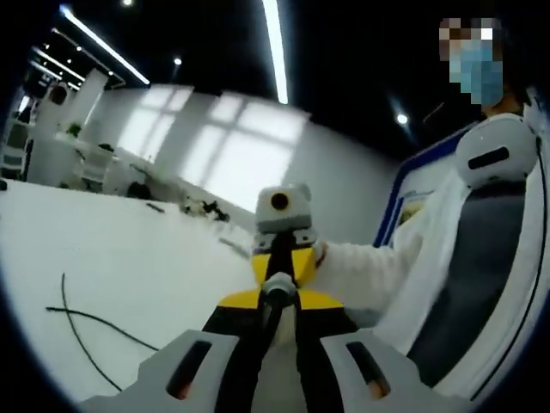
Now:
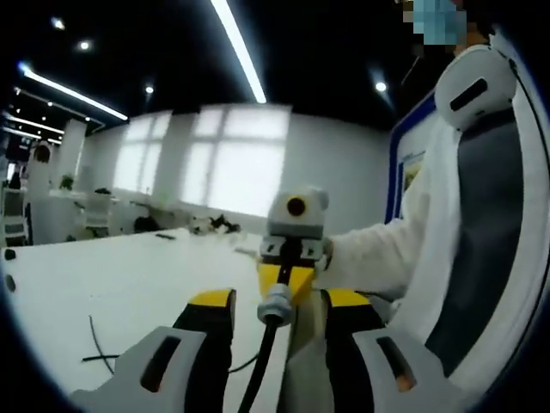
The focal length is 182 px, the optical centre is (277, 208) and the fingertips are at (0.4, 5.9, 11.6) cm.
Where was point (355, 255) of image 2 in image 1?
[344, 266]
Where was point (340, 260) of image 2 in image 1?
[330, 266]
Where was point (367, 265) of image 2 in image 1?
[353, 280]
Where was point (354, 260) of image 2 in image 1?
[342, 271]
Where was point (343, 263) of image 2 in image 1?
[331, 270]
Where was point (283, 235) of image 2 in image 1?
[273, 232]
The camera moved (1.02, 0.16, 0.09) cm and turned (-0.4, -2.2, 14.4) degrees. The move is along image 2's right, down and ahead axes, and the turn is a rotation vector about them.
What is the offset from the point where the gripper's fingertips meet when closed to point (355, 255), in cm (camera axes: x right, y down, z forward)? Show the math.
Same point in image 1: (344, 266)
Lens distortion: small
Without the rotation = (344, 266) rotated by (0.4, 2.2, -14.4) degrees = (364, 246)
Shift in x = 364 − 355 = 9 px, too small to triangulate
Depth by eye ≈ 31.5 cm
Right of the camera ≈ 14.7 cm
Down from the camera ≈ 8.8 cm
Offset = (right, down, depth) − fingertips = (14.7, 8.8, 31.5) − (0.4, 5.9, 11.6) = (14.3, 2.9, 19.9) cm
Would the fingertips close on that exact spot? no
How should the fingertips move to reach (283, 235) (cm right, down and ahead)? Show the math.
Same point in image 1: (273, 232)
Lens distortion: small
Without the rotation = (273, 232) rotated by (0.4, 2.2, -14.4) degrees = (286, 230)
Shift in y = 230 − 235 = -5 px, too small to triangulate
Depth by eye ≈ 24.7 cm
Right of the camera = (x − centre x) × depth / focal length = (283 − 277) × 24.7 / 182 = 0.8 cm
Down from the camera = (y − centre y) × depth / focal length = (235 − 208) × 24.7 / 182 = 3.7 cm
Offset = (right, down, depth) − fingertips = (0.8, 3.7, 24.7) − (0.4, 5.9, 11.6) = (0.4, -2.2, 13.1) cm
Would the fingertips close on that exact spot? no
